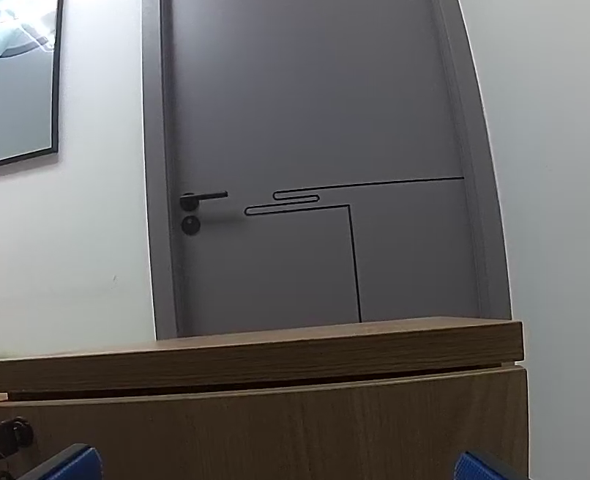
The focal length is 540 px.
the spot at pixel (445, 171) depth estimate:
57 inches
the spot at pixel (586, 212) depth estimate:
34 inches
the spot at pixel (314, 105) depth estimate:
59 inches
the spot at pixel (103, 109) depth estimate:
58 inches
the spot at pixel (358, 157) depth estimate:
58 inches
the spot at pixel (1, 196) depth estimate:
57 inches
